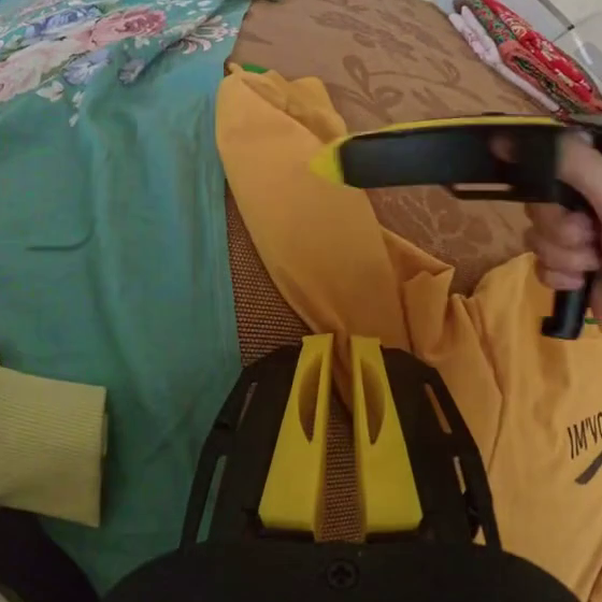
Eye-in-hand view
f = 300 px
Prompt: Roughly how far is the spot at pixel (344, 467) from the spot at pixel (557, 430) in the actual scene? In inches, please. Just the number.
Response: 8.9

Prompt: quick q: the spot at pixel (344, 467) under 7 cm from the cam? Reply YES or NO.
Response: NO

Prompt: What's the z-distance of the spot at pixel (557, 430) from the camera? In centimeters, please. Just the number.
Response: 20.3

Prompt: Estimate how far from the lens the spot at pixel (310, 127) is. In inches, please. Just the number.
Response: 9.9

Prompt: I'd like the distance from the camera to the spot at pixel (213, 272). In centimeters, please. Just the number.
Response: 17.6

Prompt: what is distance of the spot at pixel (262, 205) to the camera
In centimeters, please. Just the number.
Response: 20.2

